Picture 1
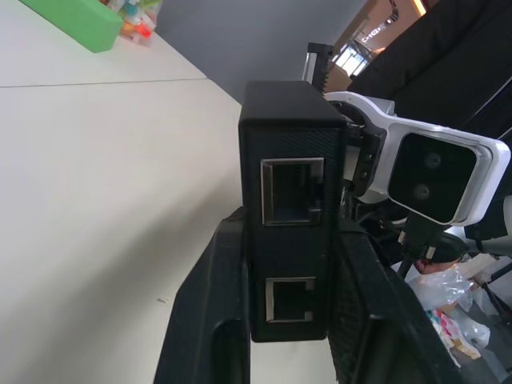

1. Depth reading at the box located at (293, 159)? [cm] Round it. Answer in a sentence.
The z-distance from the camera to the box located at (293, 159) is 7 cm.
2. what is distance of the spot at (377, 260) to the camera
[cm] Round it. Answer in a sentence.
The picture puts the spot at (377, 260) at a depth of 7 cm.
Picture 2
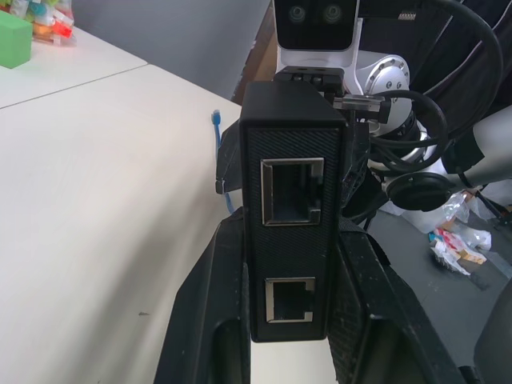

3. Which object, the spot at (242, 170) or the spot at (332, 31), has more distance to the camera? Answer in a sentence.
Given the spot at (242, 170) and the spot at (332, 31), the farther one from the lens is the spot at (332, 31).
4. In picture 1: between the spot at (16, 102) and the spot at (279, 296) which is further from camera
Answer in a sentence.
Of the spot at (16, 102) and the spot at (279, 296), the one sitting further away is the spot at (16, 102).
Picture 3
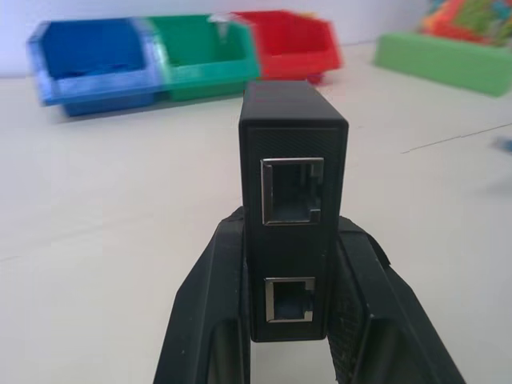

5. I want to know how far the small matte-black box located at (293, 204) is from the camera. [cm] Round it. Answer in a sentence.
The distance from the camera to the small matte-black box located at (293, 204) is 7 cm.
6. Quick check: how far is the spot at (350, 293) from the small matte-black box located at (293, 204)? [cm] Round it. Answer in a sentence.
The straight-line distance between the spot at (350, 293) and the small matte-black box located at (293, 204) is 2 cm.
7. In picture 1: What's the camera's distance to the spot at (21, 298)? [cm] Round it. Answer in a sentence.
Judging by eye, the spot at (21, 298) is 17 cm from the camera.
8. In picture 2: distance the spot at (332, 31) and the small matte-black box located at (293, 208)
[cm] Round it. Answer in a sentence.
As the crow flies, the spot at (332, 31) to the small matte-black box located at (293, 208) is 12 cm.
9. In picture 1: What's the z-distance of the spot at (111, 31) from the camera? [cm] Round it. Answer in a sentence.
The picture puts the spot at (111, 31) at a depth of 42 cm.
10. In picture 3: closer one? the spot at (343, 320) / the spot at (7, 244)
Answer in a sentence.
Looking at the spot at (343, 320) and the spot at (7, 244), the camera sits closer to the spot at (343, 320).
